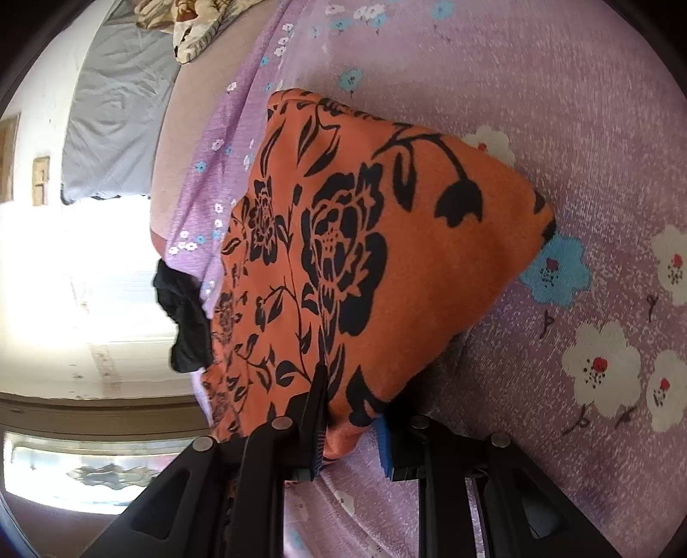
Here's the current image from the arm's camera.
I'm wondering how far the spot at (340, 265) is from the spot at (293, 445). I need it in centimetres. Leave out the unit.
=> 6
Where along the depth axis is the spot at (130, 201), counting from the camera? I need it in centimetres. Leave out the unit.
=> 55
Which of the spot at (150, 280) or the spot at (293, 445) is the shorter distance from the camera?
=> spot at (293, 445)
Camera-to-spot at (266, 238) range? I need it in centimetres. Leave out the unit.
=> 19
